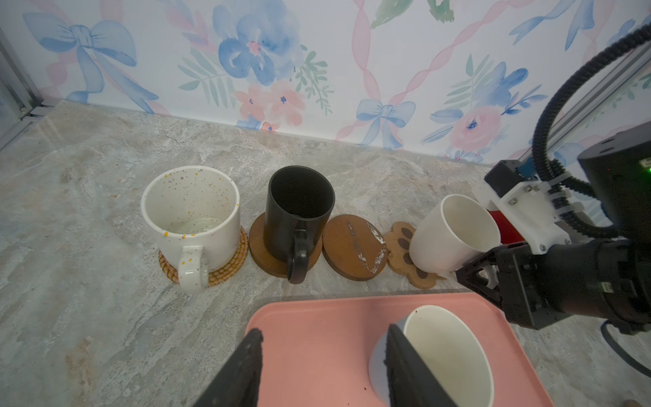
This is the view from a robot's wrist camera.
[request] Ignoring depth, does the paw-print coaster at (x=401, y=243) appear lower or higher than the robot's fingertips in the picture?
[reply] higher
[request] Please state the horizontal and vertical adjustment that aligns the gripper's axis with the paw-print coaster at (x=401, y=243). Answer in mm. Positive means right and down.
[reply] [138, 141]
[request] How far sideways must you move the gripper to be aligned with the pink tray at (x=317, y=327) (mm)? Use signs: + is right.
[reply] -4
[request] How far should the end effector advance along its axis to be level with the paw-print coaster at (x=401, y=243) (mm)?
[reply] 262
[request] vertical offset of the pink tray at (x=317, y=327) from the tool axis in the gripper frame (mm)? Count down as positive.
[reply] 163
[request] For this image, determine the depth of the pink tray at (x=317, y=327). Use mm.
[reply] 281
